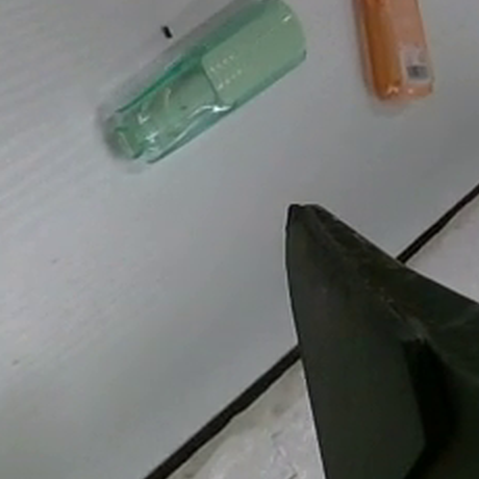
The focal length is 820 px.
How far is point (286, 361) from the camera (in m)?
0.28
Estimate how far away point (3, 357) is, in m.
0.23
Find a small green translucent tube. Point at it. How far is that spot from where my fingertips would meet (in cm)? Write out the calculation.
Where the fingertips would meet: at (113, 221), depth ≈ 14.9 cm
Small green translucent tube: at (253, 48), depth ≈ 27.7 cm
Forward = object depth - fingertip depth = 27.7 - 14.9 = 12.8 cm
Right of the fingertips ≈ 4.2 cm
Down from the fingertips ≈ -4.5 cm
Distance = √(forward² + right² + down²) = √(12.8² + 4.2² + (-4.5)²) = 14.2 cm
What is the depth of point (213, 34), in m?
0.28
